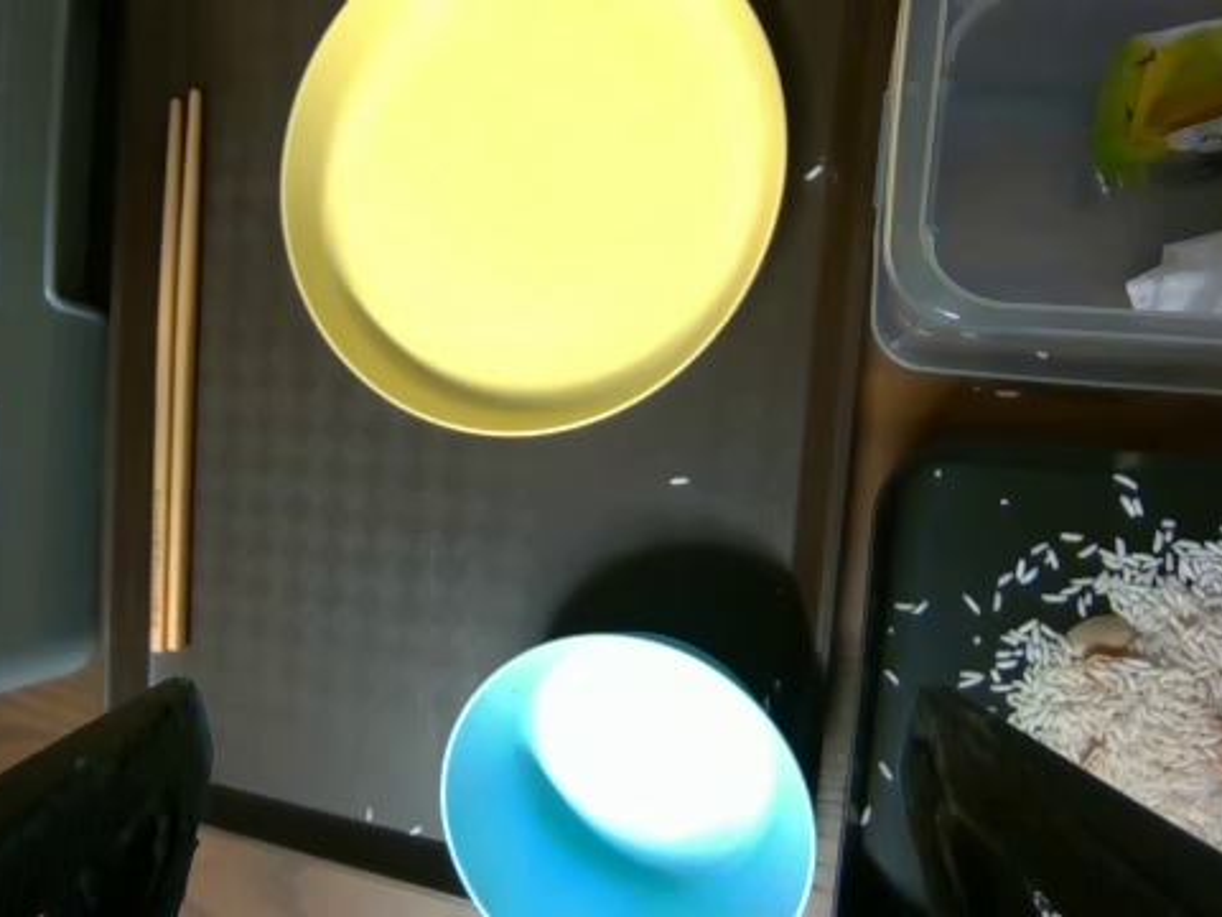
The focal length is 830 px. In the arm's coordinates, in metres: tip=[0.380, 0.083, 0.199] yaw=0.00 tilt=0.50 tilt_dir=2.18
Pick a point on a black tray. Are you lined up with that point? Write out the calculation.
Black tray: pixel (978, 500)
Going straight down, the gripper lands at: (721, 543)
Error right in the picture ~ 0.082 m
Error up in the picture ~ 0.017 m
Picture right, in the arm's axes = (cos(yaw), sin(yaw)) = (cos(0.00), sin(0.00)) = (1.000, 0.000)
Picture up, in the arm's axes = (-sin(yaw), cos(yaw)) = (0.000, 1.000)
Move = error right * picture right + error up * picture up = 0.082 * (1.000, 0.000) + 0.017 * (0.000, 1.000) = (0.082, 0.017) m
Goal = tip + move = (0.380, 0.083) + (0.082, 0.017) = (0.462, 0.100) m
Length of the move = sqrt(0.082**2 + 0.017**2) = 0.084 m
Lined up (within 0.02 m)? 0.084 >= 0.02, so no
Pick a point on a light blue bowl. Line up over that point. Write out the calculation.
Light blue bowl: pixel (538, 864)
Going straight down, the gripper lands at: (721, 543)
Error right in the picture ~ -0.058 m
Error up in the picture ~ -0.111 m
Picture right, in the arm's axes = (cos(yaw), sin(yaw)) = (cos(0.00), sin(0.00)) = (1.000, 0.000)
Picture up, in the arm's axes = (-sin(yaw), cos(yaw)) = (0.000, 1.000)
Move = error right * picture right + error up * picture up = -0.058 * (1.000, 0.000) + (-0.111) * (0.000, 1.000) = (-0.058, -0.111) m
Goal = tip + move = (0.380, 0.083) + (-0.058, -0.111) = (0.322, -0.028) m
Length of the move = sqrt((-0.058)**2 + (-0.111)**2) = 0.125 m
Lined up already (within 0.02 m)? 0.125 >= 0.02, so no
